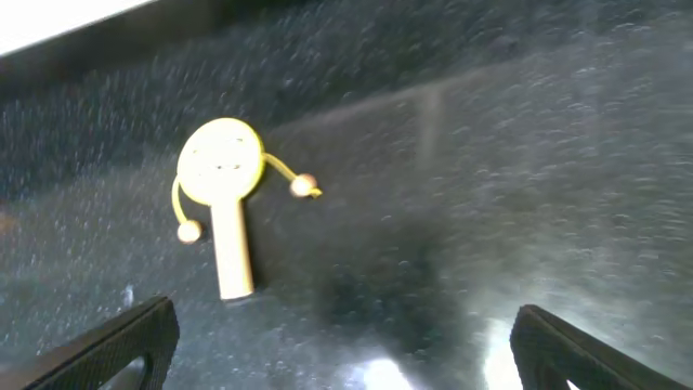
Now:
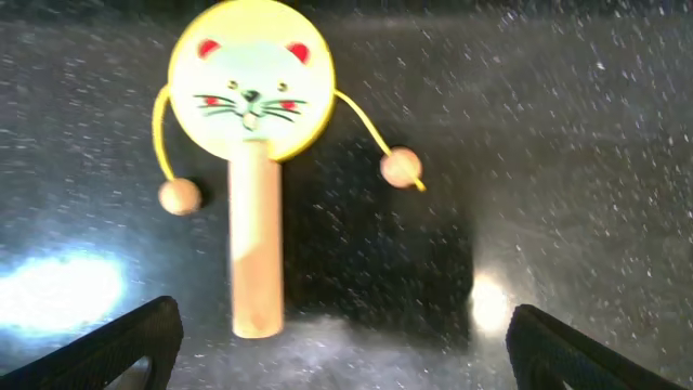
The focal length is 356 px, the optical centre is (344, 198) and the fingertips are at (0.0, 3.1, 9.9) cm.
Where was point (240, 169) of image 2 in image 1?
[216, 206]
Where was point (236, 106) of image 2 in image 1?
[210, 175]
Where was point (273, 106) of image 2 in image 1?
[229, 170]
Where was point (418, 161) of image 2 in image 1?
[311, 178]
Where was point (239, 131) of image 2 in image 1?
[213, 187]
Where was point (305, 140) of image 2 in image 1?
[252, 184]
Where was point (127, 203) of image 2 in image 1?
[164, 244]
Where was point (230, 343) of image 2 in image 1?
[228, 320]
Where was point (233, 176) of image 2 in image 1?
[213, 212]
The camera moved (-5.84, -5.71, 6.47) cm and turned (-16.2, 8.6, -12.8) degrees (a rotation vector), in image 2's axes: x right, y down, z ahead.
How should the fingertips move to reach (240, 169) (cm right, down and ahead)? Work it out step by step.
Same point in image 1: (216, 206)
Lens distortion: small
Without the rotation = (216, 206) rotated by (16.2, -8.6, 12.8) degrees = (157, 61)
Shift in y = 61 - 169 = -108 px
Pixels from centre = 61 - 198 = -137 px
Depth = (focal length * move down - pixels from centre * move ahead) / shift = (356 * (-5.71) - (-137) * 6.47) / (-108) = (-2032.76 - (-886.39)) / (-108) = -1146.37 / (-108) = 10.6 cm
Right of the camera = (x - centre x) * depth / focal length = (240 - 344) * 10.6 / 356 = -3.1 cm
Down from the camera = (y - centre y) * depth / focal length = (169 - 198) * 10.6 / 356 = -0.9 cm
From the fingertips = (right, down, depth) - fingertips = (-3.1, -0.9, 10.6) - (0.0, 3.1, 9.9) = (-3.1, -4.0, 0.7) cm
Would the fingertips close on that exact spot? no
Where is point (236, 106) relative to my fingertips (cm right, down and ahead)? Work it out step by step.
Same point in image 1: (210, 175)
Lens distortion: small
Without the rotation = (210, 175) rotated by (16.2, -8.6, 12.8) degrees = (154, 23)
Shift in y = 23 - 106 = -83 px
Pixels from centre = 23 - 198 = -175 px
Depth = (focal length * move down - pixels from centre * move ahead) / shift = (356 * (-5.71) - (-175) * 6.47) / (-83) = (-2032.76 - (-1132.25)) / (-83) = -900.51 / (-83) = 10.8 cm
Right of the camera = (x - centre x) * depth / focal length = (236 - 344) * 10.8 / 356 = -3.3 cm
Down from the camera = (y - centre y) * depth / focal length = (106 - 198) * 10.8 / 356 = -2.8 cm
From the fingertips = (right, down, depth) - fingertips = (-3.3, -2.8, 10.8) - (0.0, 3.1, 9.9) = (-3.3, -5.9, 0.9) cm
Would the fingertips close on that exact spot? no
